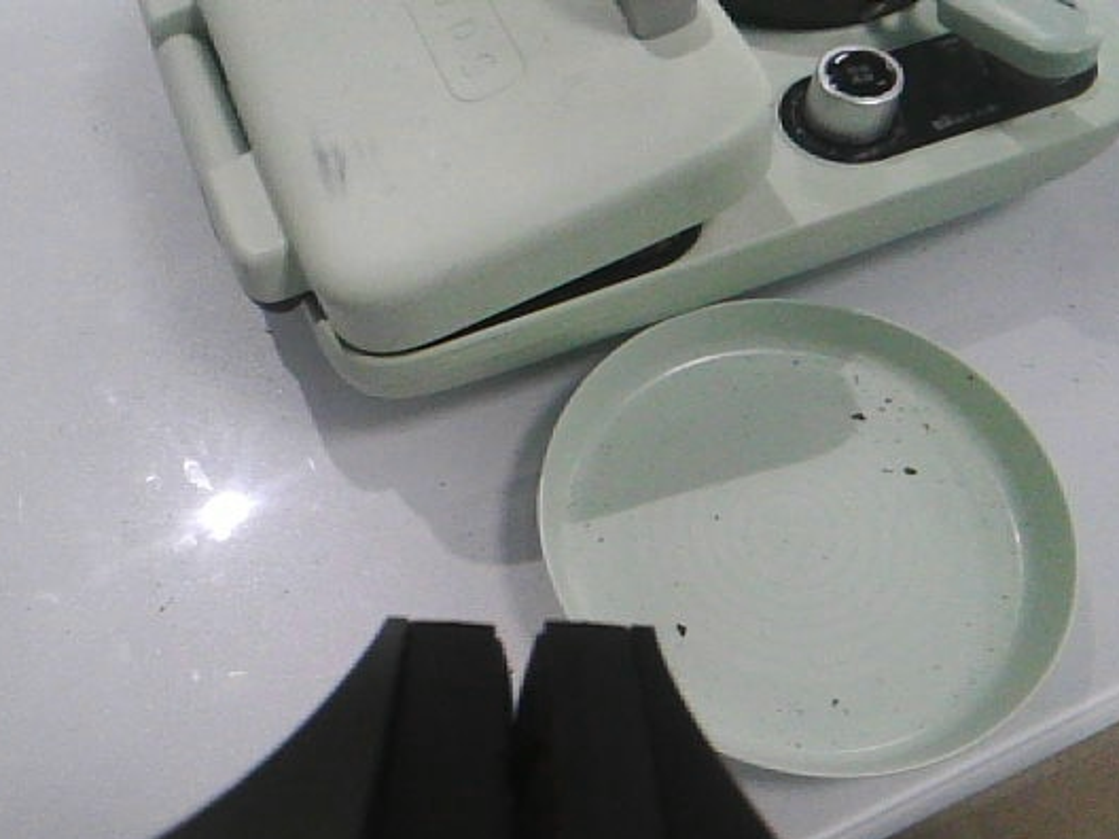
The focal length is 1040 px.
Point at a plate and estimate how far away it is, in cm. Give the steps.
Position in the image: (785, 486)
Edges: (616, 354), (1015, 709)
Apparent size = sqrt((1015 - 616)^2 + (709 - 354)^2) = 534 px
Actual size: about 18.5 cm
Depth = focal length * actual size / apparent size = 1040 * 18.5 / 534 = 36.0 cm
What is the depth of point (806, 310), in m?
0.42
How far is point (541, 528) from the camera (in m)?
0.37
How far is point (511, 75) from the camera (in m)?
0.35
